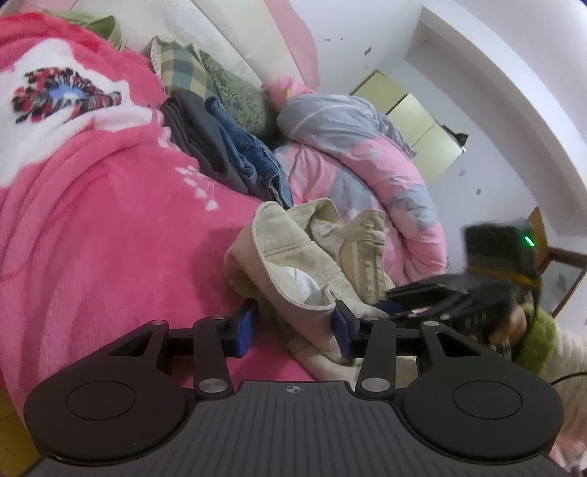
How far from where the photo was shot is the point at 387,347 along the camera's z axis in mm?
82

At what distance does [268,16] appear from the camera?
0.725m

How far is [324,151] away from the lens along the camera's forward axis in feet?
2.572

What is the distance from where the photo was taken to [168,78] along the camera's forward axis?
0.463m

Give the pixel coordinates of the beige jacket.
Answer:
(294, 257)

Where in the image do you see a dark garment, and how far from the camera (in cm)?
(206, 143), 29.9 cm

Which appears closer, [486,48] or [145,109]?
[145,109]

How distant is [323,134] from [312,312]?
0.733 meters

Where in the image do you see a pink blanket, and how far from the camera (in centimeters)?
(110, 228), 12.4 centimeters

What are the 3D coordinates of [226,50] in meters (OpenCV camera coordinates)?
(-0.218, -0.620, 0.712)

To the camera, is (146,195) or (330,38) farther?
(330,38)

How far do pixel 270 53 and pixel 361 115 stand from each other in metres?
0.464

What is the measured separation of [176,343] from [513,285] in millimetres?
256

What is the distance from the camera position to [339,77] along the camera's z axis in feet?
5.645

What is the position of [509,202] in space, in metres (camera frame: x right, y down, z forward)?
(2.288, -0.414, 2.233)

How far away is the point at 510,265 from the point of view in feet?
0.632

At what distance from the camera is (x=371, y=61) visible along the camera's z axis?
1853 millimetres

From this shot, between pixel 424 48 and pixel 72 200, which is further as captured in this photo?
pixel 424 48

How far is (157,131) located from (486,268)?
347mm

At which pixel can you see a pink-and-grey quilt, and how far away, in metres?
[367,165], 0.760 metres

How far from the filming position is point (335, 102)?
0.793m
